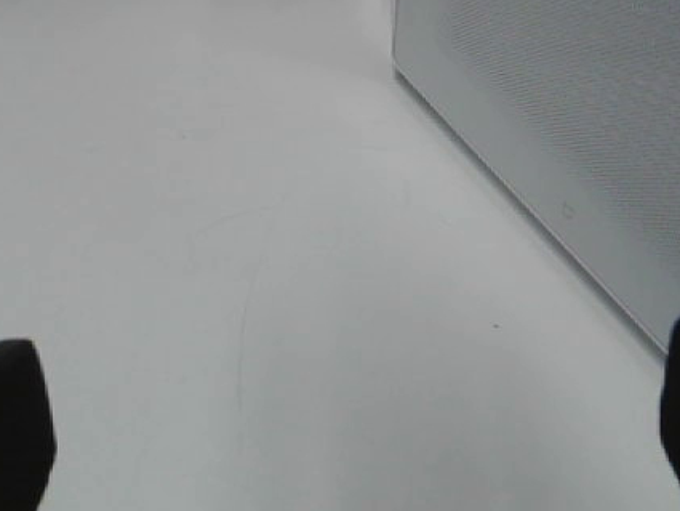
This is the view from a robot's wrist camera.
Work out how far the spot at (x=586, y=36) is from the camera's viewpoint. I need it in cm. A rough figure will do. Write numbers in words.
thirty-six centimetres
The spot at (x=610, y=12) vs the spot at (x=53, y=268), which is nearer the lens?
the spot at (x=610, y=12)
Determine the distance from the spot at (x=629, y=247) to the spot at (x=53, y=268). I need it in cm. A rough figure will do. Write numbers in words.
thirty centimetres
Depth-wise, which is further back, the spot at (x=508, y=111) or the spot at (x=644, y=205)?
the spot at (x=508, y=111)
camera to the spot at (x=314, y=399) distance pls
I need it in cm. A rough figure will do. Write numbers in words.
thirty-nine centimetres
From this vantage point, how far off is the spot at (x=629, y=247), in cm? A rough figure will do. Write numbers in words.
thirty-nine centimetres
